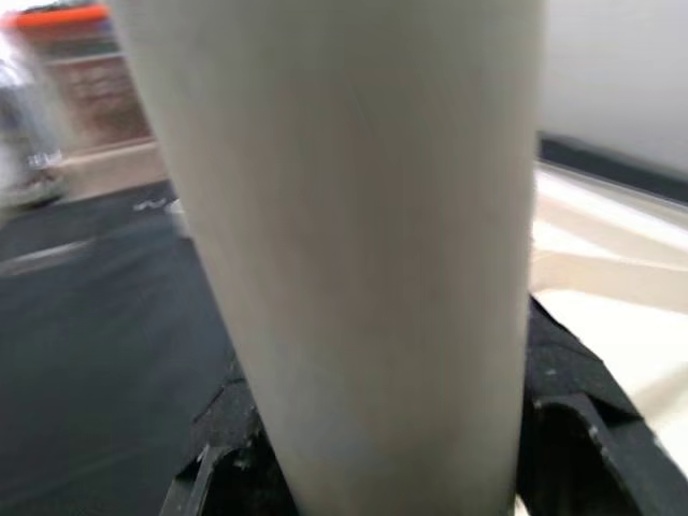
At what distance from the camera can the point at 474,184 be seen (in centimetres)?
4.8

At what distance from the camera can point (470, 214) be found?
0.050 m

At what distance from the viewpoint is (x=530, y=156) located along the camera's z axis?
5.2 centimetres

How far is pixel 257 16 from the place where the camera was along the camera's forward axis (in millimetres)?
40

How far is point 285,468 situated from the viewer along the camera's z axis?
0.197ft

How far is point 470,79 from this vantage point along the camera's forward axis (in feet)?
0.146

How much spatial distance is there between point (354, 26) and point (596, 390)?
56mm

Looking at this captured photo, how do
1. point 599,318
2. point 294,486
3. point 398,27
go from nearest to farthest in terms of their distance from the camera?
point 398,27
point 294,486
point 599,318

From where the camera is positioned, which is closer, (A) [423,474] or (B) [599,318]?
(A) [423,474]

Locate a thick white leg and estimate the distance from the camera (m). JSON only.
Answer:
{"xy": [355, 248], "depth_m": 0.049}

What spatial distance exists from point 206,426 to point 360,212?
0.039 m

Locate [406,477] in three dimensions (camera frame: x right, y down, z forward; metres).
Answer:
(0.008, 0.029, 0.055)

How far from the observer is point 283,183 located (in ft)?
0.155

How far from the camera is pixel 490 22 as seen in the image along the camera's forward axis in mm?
43

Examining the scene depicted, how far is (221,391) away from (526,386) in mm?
45

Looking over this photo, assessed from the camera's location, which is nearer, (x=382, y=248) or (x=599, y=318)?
(x=382, y=248)

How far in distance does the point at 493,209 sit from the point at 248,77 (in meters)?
0.031

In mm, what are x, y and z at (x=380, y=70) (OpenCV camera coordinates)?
(4, -18, 42)
